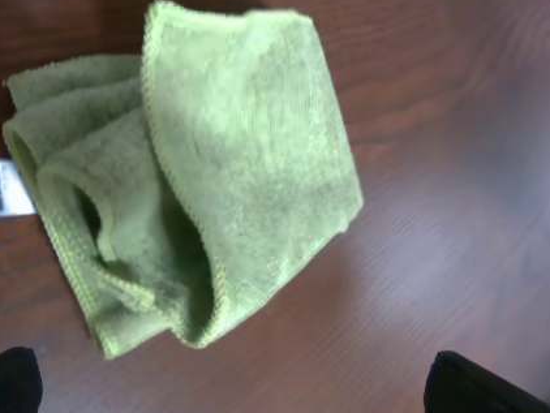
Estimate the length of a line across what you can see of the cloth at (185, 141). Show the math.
True size: about 10.2 cm
Edge pixels: (143, 47), (260, 307)
Size in pixels = sqrt((260 - 143)^2 + (307 - 47)^2) = 285 px
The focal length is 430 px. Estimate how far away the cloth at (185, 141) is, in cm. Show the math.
Distance = focal length * true size / size in pixels = 430 * 10.2 / 285 = 15.4 cm
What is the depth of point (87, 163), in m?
0.133
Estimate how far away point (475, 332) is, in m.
0.376
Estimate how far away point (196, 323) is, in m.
0.158
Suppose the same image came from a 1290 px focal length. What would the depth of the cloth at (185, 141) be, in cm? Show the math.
Distance = focal length * true size / size in pixels = 1290 * 10.2 / 285 = 46.2 cm
